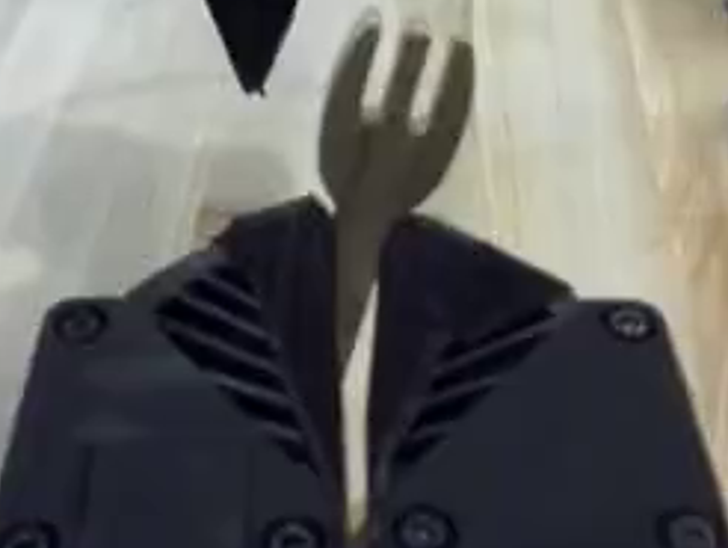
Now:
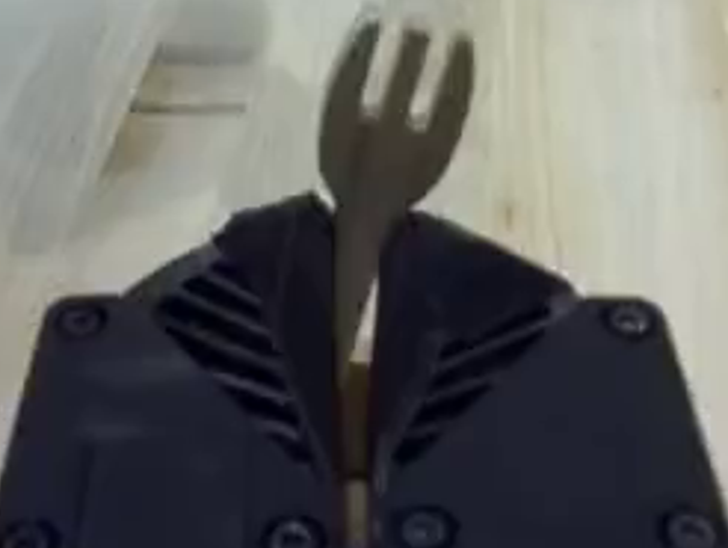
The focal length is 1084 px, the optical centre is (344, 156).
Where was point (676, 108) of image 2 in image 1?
[624, 257]
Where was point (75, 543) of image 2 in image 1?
on the gripper
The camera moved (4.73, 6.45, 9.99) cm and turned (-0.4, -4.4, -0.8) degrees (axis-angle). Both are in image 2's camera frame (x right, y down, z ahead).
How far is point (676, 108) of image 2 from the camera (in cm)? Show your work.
In image 1: (624, 257)
Lens distortion: small
Corrected for the turn = (624, 257) rotated by (0.4, 4.4, 0.8) degrees = (713, 256)
Disparity in y = 256 - 108 = 148 px
Pixels from centre = 256 - 156 = 100 px
Depth = (focal length * move down - pixels from centre * move ahead) / disparity = (1084 * 6.45 - 100 * 9.99) / 148 = (6991.8 - 999) / 148 = 5992.8 / 148 = 40.5 cm
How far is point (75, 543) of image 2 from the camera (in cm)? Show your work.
In image 1: it moves with the camera, so can't triangulate
Depth by eye ≈ 10.8 cm
